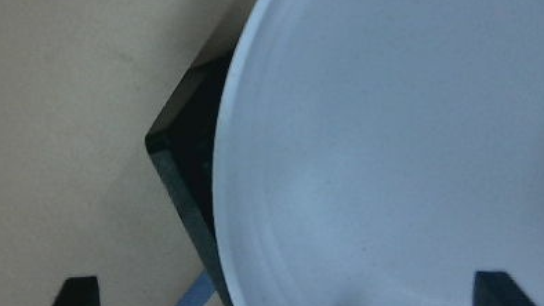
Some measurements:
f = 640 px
Operator: Please give the horizontal and the vertical move that line up the jaws with the plate seen at (x=445, y=108).
Robot: 58 millimeters to the right, 36 millimeters up.
Operator: Tell me how far into the scene the plate seen at (x=445, y=108) sits, measured from the camera.
Robot: Roughly 212 millimeters.
